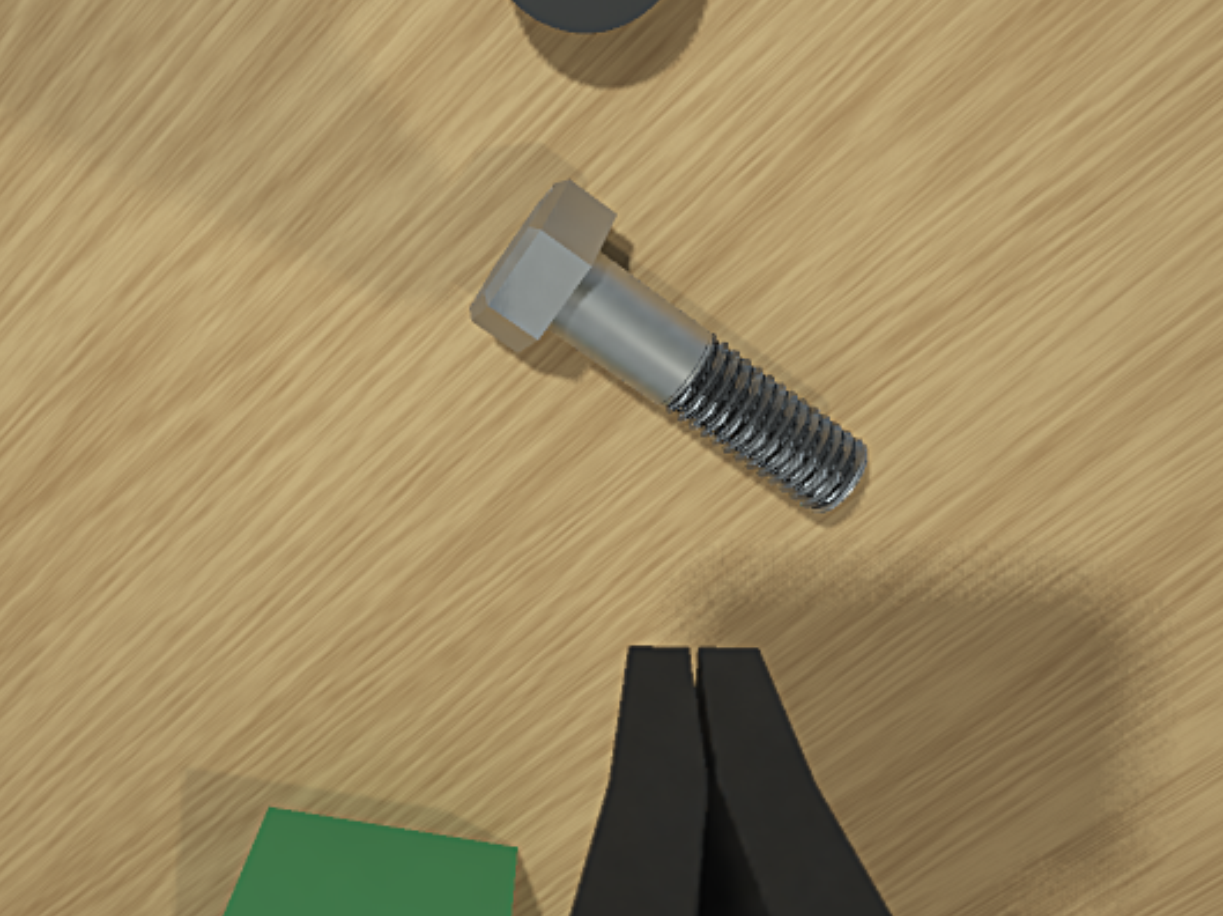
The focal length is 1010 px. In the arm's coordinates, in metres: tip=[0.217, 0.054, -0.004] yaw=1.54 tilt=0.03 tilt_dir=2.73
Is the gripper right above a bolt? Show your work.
Bolt: pixel (660, 350)
Going straight down, the gripper lands at: (644, 418)
Gap right in the picture: about 0.001 m
Gap up in the picture: about 0.019 m
Picture right, in the arm's axes = (cos(yaw), sin(yaw)) = (cos(1.54), sin(1.54)) = (0.031, 1.000)
Picture up, in the arm's axes = (-sin(yaw), cos(yaw)) = (-1.000, 0.031)
Move = gap right * picture right + gap up * picture up = 0.001 * (0.031, 1.000) + 0.019 * (-1.000, 0.031) = (-0.019, 0.002) m
Goal = tip + move = (0.217, 0.054) + (-0.019, 0.002) = (0.198, 0.056) m
Distance to move = sqrt((-0.019)^2 + 0.002^2) = 0.019 m
Lined up (within 0.02 m)? 0.019 < 0.02, so yes
